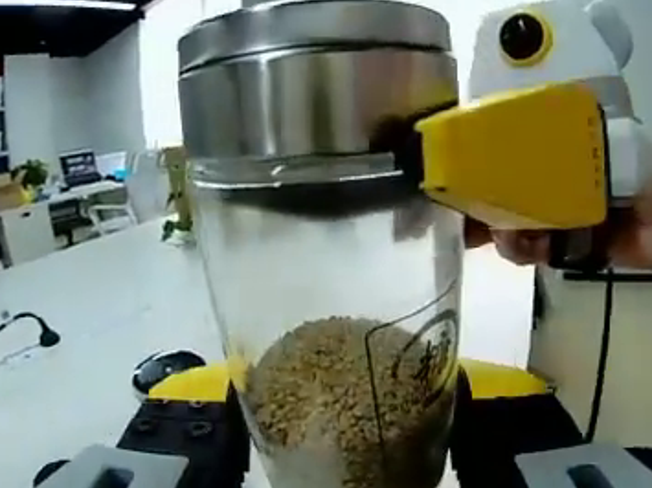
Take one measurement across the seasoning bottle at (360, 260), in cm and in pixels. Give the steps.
Physical size ≈ 5.2 cm
Endpoints: (205, 273), (461, 252)
Size in the image = √((461 − 205)² + (273 − 252)²) = 257 px
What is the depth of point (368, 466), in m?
0.072
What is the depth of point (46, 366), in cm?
35.7
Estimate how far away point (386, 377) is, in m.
0.069
